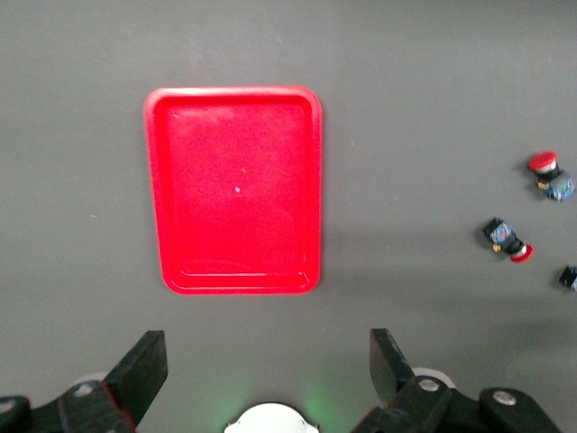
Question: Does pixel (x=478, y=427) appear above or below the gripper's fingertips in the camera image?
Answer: Below.

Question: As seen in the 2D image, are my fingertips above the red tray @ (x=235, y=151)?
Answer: No.

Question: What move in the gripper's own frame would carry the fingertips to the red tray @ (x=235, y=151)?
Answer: 8.0 centimeters to the left, 13.8 centimeters up and 41.2 centimeters forward.

